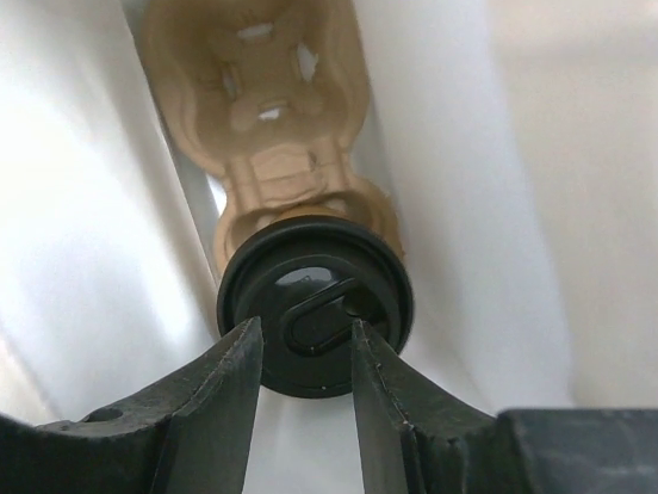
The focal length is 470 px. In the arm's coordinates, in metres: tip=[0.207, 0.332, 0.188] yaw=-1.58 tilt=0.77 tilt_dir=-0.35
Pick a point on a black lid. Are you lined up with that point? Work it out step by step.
Black lid: at (314, 275)
Spot straight below the gripper: (265, 290)
Offset right in the image ≈ 0.021 m
Offset up in the image ≈ 0.007 m
Image right, in the arm's axes = (cos(yaw), sin(yaw)) = (cos(-1.58), sin(-1.58)) = (-0.009, -1.000)
Image up, in the arm's axes = (-sin(yaw), cos(yaw)) = (1.000, -0.009)
Move = offset right · image right + offset up · image up = 0.021 · (-0.009, -1.000) + 0.007 · (1.000, -0.009) = (0.007, -0.021) m
New position = tip + move = (0.207, 0.332) + (0.007, -0.021) = (0.214, 0.311) m
Length of the move = √(0.007² + (-0.021)²) = 0.022 m
Lined up (within 0.02 m)? 0.022 ≥ 0.02, so no
